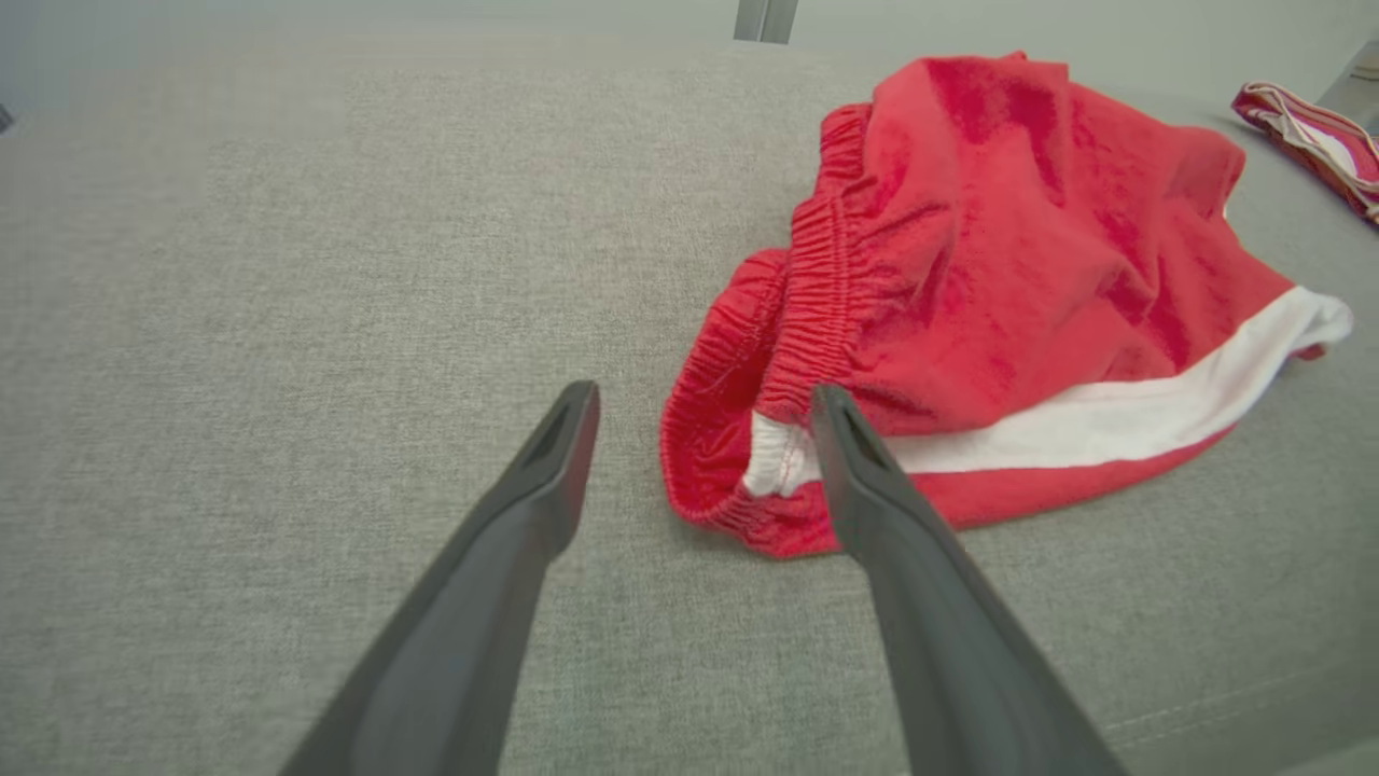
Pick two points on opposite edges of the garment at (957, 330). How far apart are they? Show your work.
Actual size ~ 15.4 cm
Edges: (822, 128), (1073, 501)
Size in pixels = sqrt((1073 - 822)**2 + (501 - 128)**2) = 450 px
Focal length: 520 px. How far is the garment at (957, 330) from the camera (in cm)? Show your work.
Depth = focal length * actual size / size in pixels = 520 * 15.4 / 450 = 17.8 cm
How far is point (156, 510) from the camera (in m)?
0.137
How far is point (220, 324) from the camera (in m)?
0.172
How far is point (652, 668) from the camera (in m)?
0.136
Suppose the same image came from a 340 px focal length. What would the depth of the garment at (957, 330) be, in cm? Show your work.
Depth = focal length * actual size / size in pixels = 340 * 15.4 / 450 = 11.6 cm
